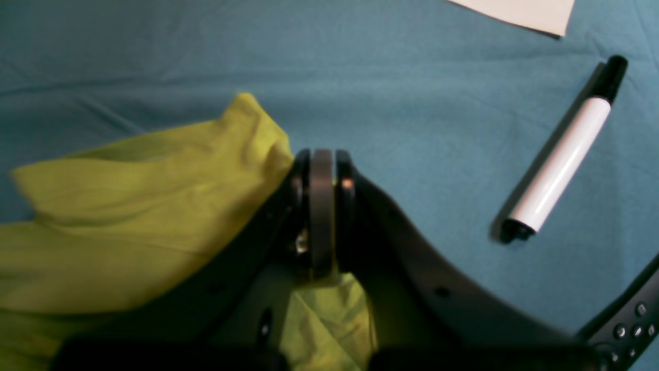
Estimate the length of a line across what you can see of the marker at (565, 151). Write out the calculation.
Physical size: about 1.8 cm
Edge pixels: (556, 145), (581, 161)
Apparent size = sqrt((581 - 556)^2 + (161 - 145)^2) = 30 px
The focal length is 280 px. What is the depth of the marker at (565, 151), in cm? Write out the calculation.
Depth = focal length * physical size / apparent size = 280 * 1.8 / 30 = 16.8 cm
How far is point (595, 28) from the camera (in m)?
0.199
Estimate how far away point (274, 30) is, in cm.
21.3
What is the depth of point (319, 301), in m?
0.176
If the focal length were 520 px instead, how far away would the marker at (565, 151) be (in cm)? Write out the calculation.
Depth = focal length * physical size / apparent size = 520 * 1.8 / 30 = 31.2 cm
